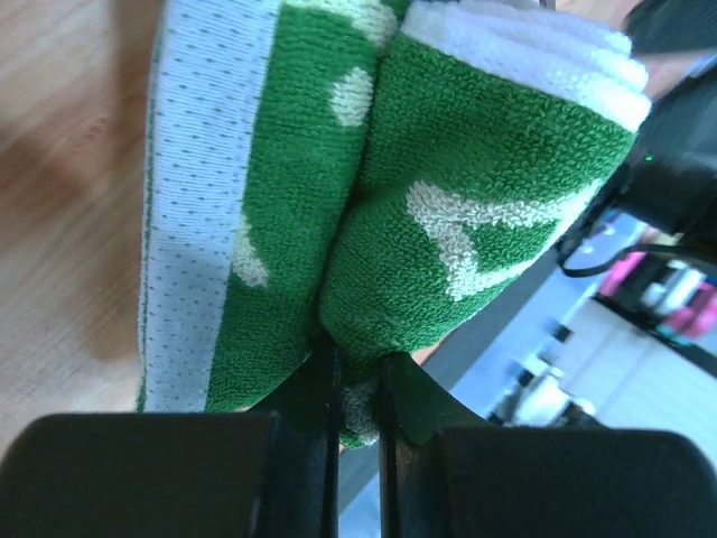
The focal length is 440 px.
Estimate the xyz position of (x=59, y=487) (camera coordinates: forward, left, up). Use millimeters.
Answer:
(30, 21, -15)

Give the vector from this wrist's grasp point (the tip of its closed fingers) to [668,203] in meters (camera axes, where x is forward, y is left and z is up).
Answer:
(0.207, -0.250, 0.077)

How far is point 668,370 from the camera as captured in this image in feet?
9.807

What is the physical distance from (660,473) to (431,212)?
65mm

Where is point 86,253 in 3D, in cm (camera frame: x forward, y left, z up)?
(8.9, 5.7, 0.4)

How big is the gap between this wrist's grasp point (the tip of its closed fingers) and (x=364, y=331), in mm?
43

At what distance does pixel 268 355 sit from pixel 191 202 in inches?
1.85

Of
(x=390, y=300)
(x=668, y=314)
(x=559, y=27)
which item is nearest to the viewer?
(x=559, y=27)

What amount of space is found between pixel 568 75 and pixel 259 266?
2.83 inches

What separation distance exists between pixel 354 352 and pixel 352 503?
35.8 centimetres

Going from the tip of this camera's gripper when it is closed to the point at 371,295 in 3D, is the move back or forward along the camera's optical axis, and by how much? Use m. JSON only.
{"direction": "back", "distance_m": 0.047}

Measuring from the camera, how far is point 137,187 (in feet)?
0.290

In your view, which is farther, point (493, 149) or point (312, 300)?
point (312, 300)

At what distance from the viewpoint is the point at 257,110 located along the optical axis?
81 millimetres

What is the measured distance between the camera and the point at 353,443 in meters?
0.123

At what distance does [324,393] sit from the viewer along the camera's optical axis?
86 millimetres

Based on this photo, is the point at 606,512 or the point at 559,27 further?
the point at 559,27

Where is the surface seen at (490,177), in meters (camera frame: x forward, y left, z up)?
(0.083, -0.024, 0.018)

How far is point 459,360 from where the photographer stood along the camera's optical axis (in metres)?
0.388

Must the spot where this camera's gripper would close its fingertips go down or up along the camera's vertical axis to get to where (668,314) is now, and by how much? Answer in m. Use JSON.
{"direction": "down", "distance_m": 0.303}

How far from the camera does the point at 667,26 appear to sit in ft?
0.378

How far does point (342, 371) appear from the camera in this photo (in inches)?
4.47

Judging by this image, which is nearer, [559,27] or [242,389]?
[559,27]

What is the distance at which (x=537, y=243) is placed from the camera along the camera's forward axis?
0.305 ft

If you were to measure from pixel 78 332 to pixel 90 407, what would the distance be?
0.028 m

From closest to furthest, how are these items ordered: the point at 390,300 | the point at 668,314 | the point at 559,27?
the point at 559,27 → the point at 390,300 → the point at 668,314
